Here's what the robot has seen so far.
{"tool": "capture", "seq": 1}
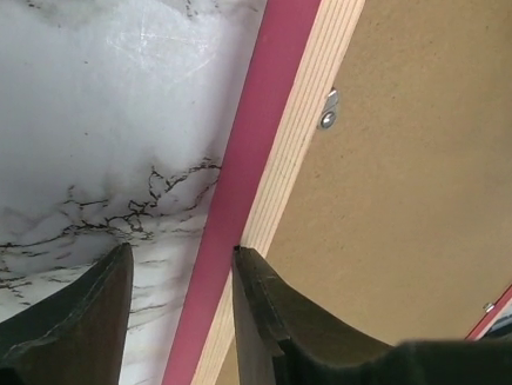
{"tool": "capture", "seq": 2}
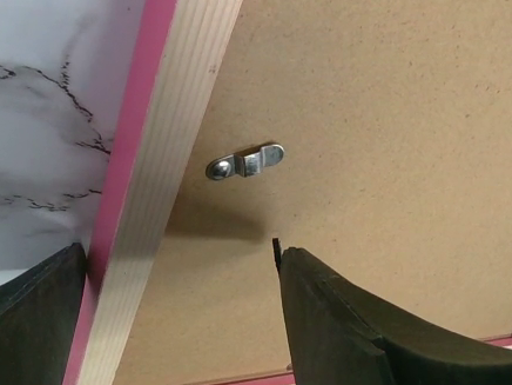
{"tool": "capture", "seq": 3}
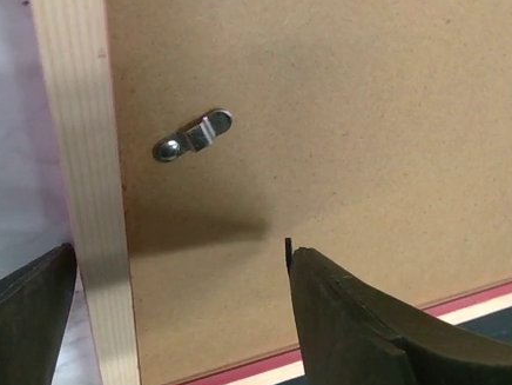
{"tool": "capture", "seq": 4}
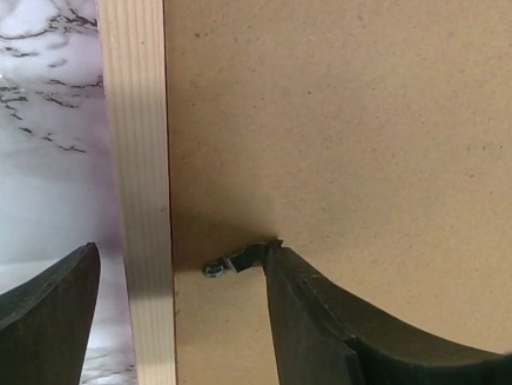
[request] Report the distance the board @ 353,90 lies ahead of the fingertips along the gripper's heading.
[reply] 28 mm
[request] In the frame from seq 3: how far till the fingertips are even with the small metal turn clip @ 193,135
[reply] 19 mm
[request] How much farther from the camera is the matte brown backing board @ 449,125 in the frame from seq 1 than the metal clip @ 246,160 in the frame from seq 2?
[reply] 49 mm
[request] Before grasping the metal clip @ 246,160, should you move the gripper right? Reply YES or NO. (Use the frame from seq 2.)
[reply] YES
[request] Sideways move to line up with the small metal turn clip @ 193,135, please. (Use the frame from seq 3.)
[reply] 3 mm to the right
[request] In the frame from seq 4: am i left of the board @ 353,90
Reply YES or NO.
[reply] YES
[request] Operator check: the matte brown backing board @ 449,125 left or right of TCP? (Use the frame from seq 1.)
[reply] right
